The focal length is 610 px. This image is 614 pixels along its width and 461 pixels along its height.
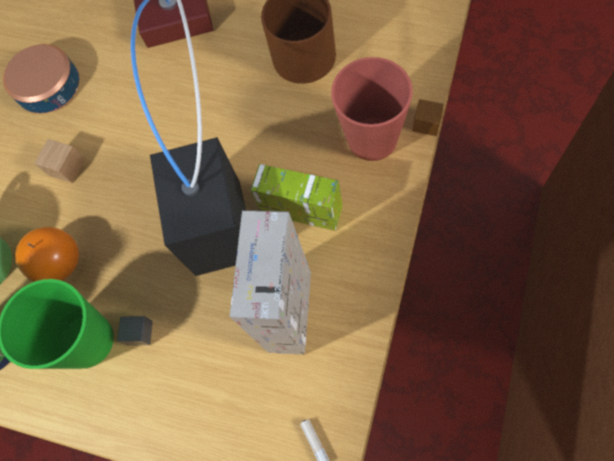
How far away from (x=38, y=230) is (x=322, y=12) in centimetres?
40.9

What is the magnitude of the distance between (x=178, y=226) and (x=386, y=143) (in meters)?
0.242

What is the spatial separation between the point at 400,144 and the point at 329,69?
13.6 cm

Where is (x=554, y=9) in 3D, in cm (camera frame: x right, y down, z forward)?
(73.7, -65.8, 178.3)

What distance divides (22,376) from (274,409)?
0.278m

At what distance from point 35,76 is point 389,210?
46.6cm

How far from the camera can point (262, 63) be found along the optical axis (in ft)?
2.537

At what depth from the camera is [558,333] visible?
1076 mm

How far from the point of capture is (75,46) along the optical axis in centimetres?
81.5

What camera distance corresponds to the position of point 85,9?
2.738 feet

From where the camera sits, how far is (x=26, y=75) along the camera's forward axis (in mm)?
762

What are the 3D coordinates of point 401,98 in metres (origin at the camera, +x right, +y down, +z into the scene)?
(0.103, -0.144, 0.658)

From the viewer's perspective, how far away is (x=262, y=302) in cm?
47.8

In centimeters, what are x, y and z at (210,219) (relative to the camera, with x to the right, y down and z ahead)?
(-9.2, -1.0, 58.4)

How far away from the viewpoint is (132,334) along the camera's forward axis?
0.640 meters

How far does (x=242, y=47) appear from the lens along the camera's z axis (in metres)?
0.785

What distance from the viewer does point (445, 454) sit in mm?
1394

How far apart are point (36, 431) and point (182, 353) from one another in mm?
168
